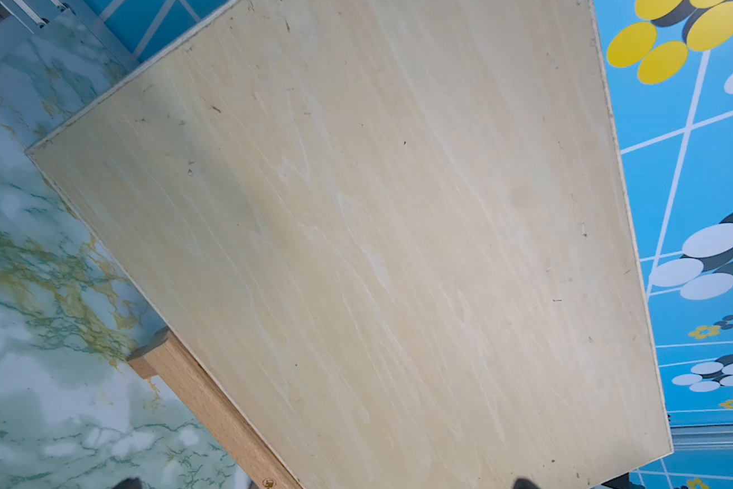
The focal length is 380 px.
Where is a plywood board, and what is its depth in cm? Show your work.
Position in the image: (346, 182)
Edges: (224, 391), (608, 112)
Span in pixels = √((608 - 224)² + (391 - 112)²) = 475 px
True span ≈ 28.8 cm
Depth = focal length · true span / span in pixels = 380 · 28.8 / 475 = 23.0 cm
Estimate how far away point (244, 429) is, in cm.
28.7
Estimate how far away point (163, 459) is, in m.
0.287
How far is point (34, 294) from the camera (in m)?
0.242
